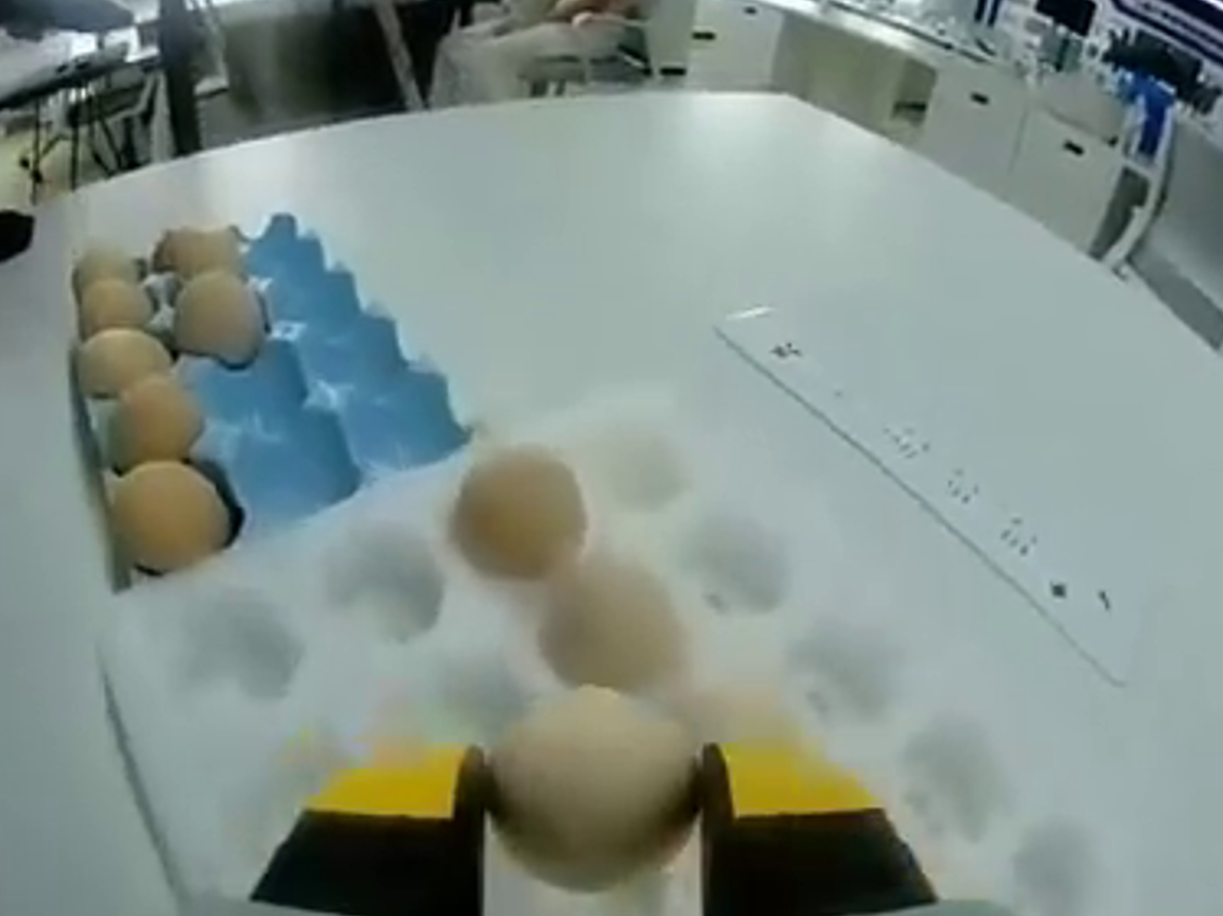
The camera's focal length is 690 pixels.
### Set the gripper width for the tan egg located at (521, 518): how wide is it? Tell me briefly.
Around 41 millimeters across.

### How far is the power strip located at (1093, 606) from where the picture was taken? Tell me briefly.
It's about 258 millimeters away.

